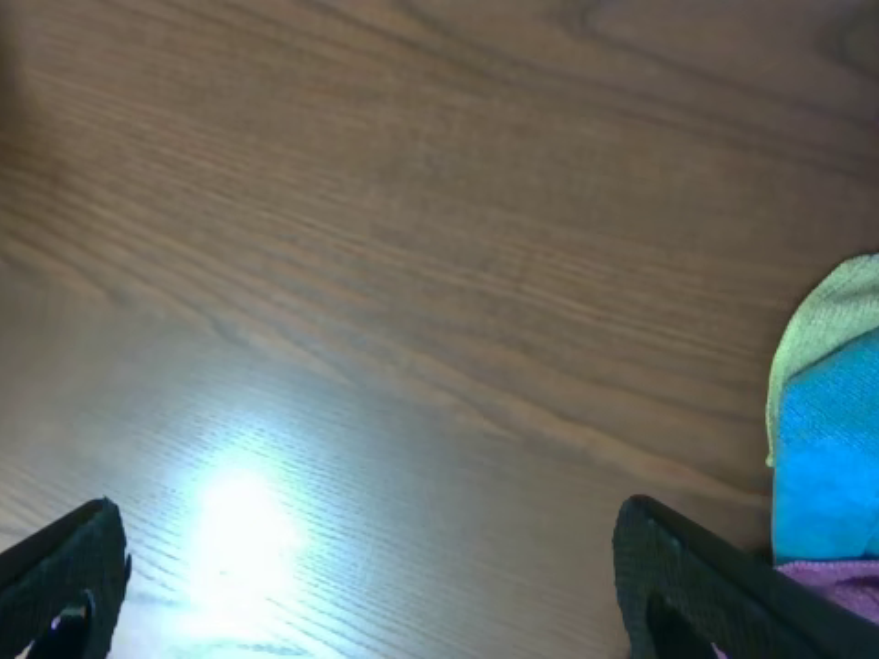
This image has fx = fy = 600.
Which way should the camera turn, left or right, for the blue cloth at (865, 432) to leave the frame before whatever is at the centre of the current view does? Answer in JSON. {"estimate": "left"}
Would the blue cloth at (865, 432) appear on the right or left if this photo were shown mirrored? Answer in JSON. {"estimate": "left"}
